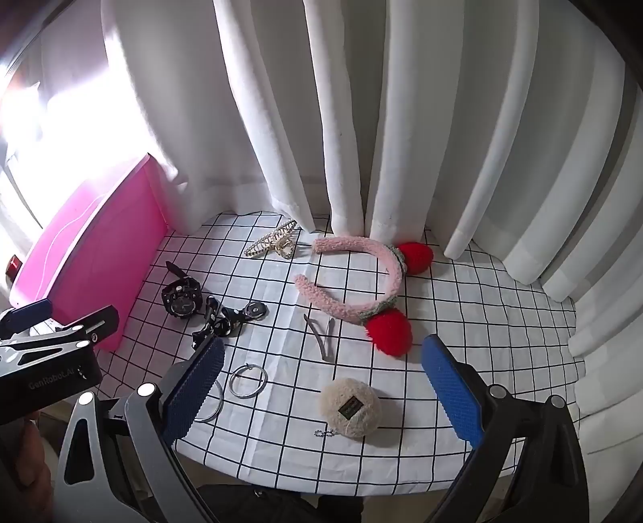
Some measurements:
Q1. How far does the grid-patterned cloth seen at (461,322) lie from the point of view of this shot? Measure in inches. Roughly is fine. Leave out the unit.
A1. 13

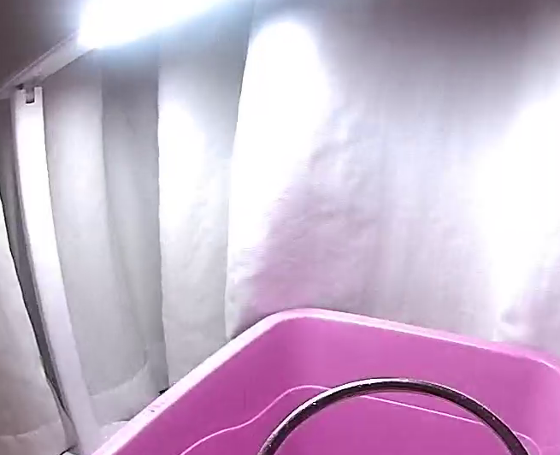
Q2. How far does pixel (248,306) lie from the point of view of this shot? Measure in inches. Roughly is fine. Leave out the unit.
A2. 16

